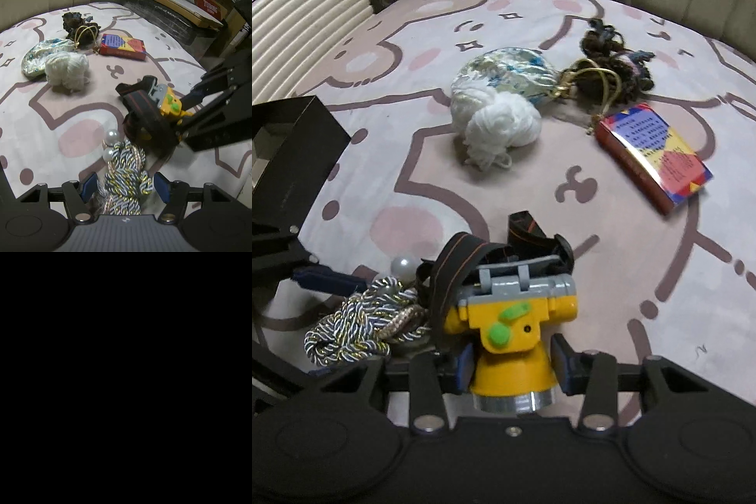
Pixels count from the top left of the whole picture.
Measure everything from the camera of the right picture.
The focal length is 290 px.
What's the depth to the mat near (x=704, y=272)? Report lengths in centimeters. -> 18.1 centimeters
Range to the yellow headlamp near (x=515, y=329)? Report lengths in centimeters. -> 11.5 centimeters
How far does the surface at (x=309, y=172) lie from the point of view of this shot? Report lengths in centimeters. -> 21.3 centimeters
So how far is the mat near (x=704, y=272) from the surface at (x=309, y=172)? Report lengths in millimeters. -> 343 millimeters
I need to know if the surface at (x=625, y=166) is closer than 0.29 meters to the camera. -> yes
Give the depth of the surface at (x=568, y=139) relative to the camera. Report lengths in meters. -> 0.222 meters
